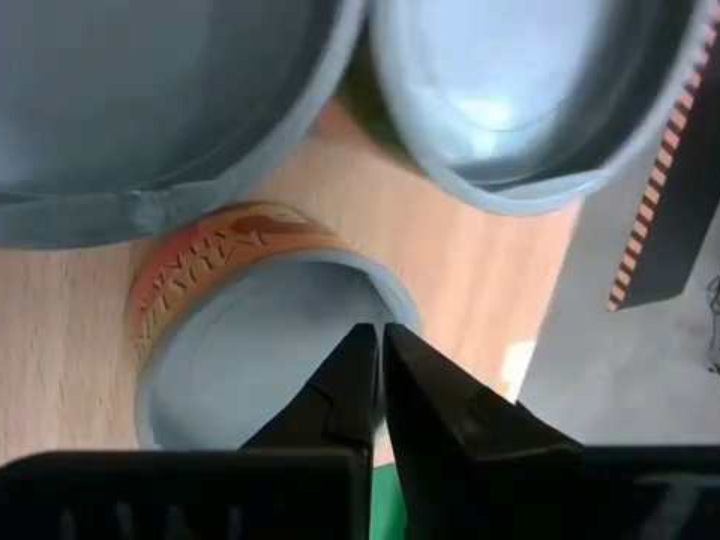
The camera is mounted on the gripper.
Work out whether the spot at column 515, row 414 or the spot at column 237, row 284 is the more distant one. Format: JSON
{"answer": "spot at column 237, row 284"}
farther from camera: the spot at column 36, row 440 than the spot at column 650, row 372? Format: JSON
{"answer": false}
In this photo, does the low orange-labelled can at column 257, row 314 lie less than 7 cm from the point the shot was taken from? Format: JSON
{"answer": false}
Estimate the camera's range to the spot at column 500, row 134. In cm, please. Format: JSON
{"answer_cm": 8}
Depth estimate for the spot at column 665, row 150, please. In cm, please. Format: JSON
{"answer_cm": 167}
